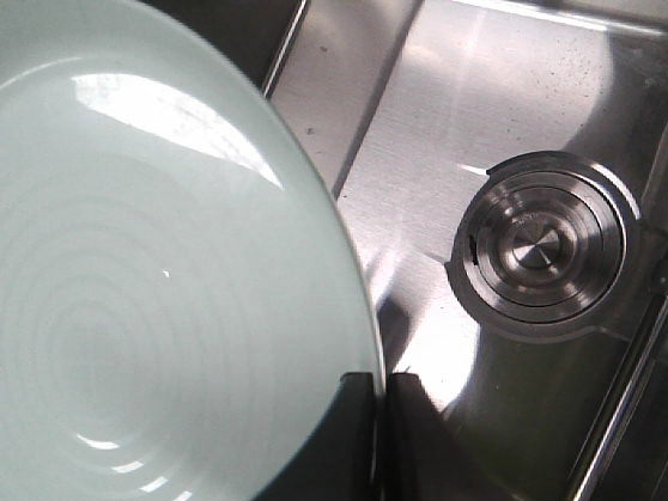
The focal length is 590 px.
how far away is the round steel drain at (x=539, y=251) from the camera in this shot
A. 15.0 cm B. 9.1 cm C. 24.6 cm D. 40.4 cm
D
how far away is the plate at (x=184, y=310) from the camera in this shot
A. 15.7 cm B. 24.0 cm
A
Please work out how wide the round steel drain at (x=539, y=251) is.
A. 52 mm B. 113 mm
B
